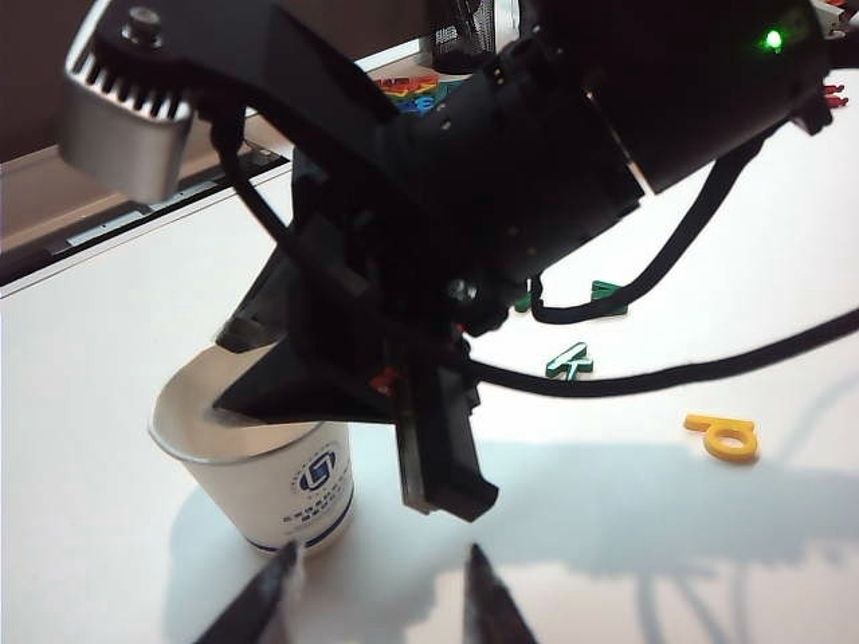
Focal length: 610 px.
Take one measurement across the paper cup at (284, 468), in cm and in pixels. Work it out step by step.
Actual span ≈ 9.9 cm
Opposite edges: (187, 365), (342, 530)
Apparent span = √((342 - 187)² + (530 - 365)²) = 226 px
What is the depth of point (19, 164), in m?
0.52
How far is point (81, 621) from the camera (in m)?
0.26
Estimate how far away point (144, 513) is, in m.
0.30
